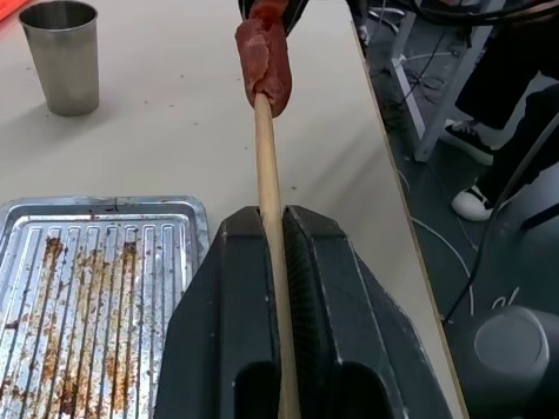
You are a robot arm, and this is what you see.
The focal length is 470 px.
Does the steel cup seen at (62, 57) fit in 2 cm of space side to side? nope
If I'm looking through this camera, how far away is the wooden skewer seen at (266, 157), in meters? The depth is 0.111 m.
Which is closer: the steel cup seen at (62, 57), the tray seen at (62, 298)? Pretty sure it's the tray.
